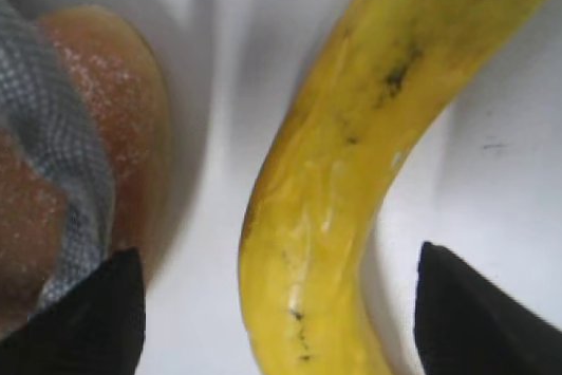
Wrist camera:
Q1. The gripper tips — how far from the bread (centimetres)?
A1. Around 7.0 centimeters.

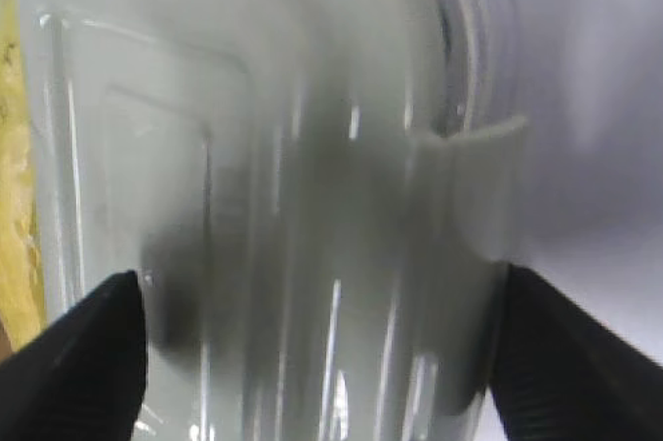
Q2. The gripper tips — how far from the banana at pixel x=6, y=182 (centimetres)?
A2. Around 13.3 centimeters.

